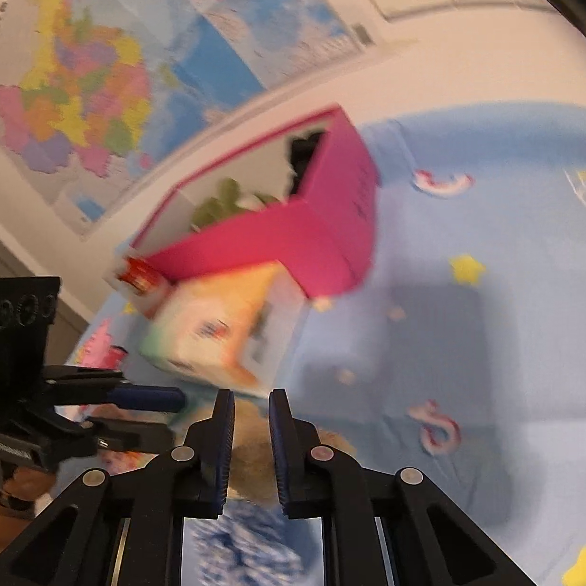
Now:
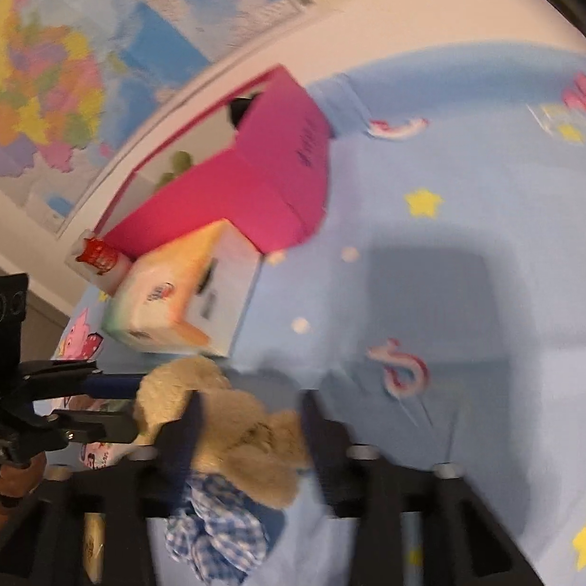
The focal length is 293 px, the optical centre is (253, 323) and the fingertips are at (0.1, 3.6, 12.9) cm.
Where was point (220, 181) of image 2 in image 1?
[284, 228]
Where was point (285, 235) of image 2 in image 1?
[333, 282]
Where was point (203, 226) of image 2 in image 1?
[255, 265]
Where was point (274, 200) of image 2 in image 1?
[331, 252]
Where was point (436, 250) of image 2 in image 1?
[475, 318]
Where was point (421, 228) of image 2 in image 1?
[462, 292]
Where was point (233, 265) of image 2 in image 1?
[283, 309]
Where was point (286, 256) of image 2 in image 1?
[333, 304]
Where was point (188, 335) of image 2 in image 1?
[237, 376]
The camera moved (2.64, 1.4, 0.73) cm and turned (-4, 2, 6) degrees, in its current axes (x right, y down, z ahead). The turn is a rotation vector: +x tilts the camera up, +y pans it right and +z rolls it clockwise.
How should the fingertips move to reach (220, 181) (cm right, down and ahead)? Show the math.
Same point in image 1: (284, 228)
Lens distortion: too large to triangulate
Depth by eye ~ 16.8 cm
Right of the camera ~ -2.0 cm
Down from the camera ~ -8.9 cm
From the fingertips = (right, down, depth) - fingertips = (-2.0, -8.9, 16.8) - (0.1, 3.6, 12.9) = (-2.1, -12.5, 3.9) cm
Between the fingers? no
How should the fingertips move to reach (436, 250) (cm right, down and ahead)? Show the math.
Same point in image 1: (475, 318)
Lens distortion: too large to triangulate
Depth by eye ~ 13.5 cm
Right of the camera ~ 10.1 cm
Down from the camera ~ -4.0 cm
From the fingertips = (right, down, depth) - fingertips = (10.1, -4.0, 13.5) - (0.1, 3.6, 12.9) = (10.0, -7.6, 0.6) cm
Between the fingers? no
